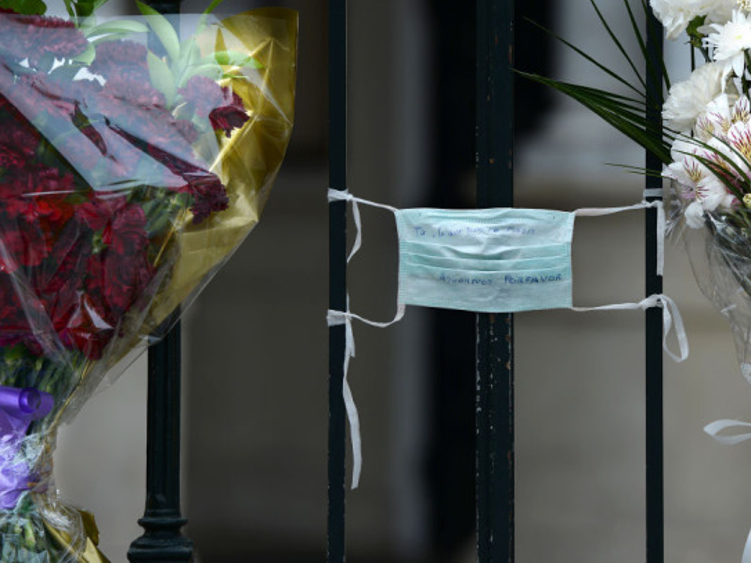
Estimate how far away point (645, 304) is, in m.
5.14
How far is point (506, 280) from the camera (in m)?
5.11
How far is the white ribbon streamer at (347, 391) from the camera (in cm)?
513.8
